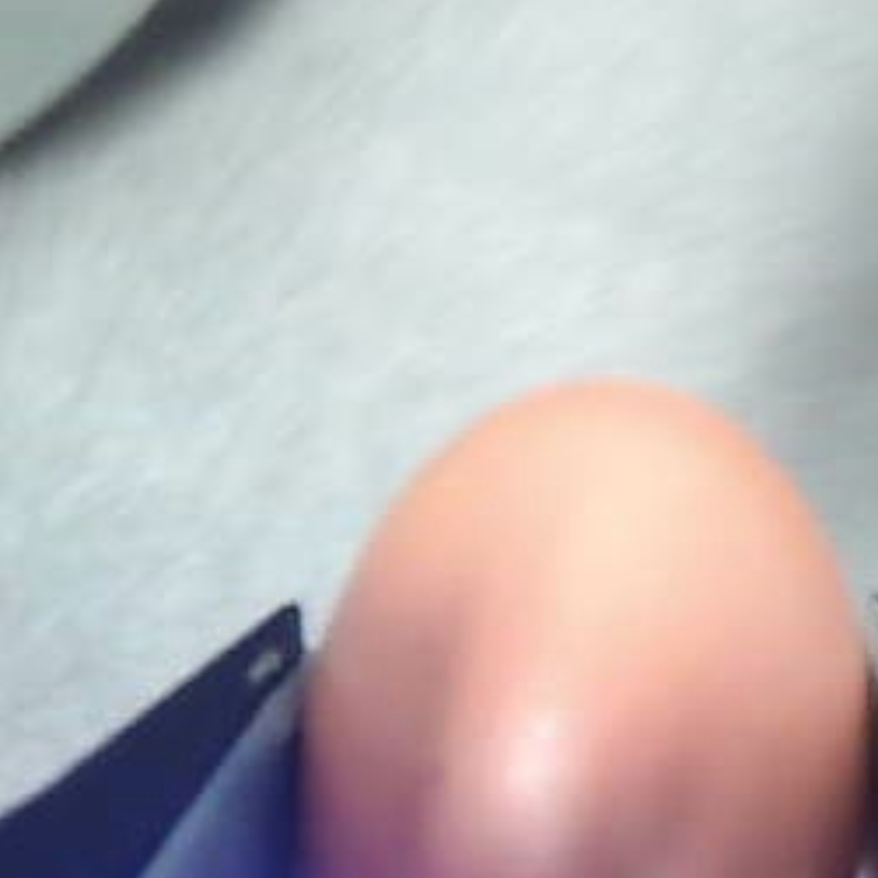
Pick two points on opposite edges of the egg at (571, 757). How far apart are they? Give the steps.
Actual size ≈ 4.3 cm
Endpoints: (302, 757), (865, 757)
Size in pixels = 865 - 302 = 563 px
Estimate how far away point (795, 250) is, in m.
0.260
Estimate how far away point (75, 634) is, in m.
0.256
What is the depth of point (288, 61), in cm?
26.5
